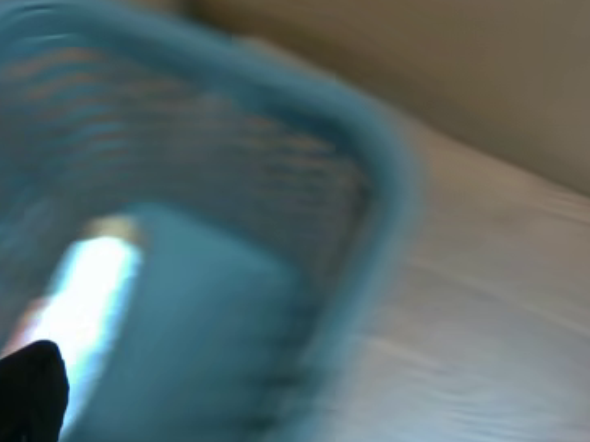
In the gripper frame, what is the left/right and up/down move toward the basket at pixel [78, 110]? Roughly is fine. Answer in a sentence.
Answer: It's 0.21 metres to the left and 0.06 metres down in the gripper's frame.
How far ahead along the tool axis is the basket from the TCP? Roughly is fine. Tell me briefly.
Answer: 0.34 metres ahead.
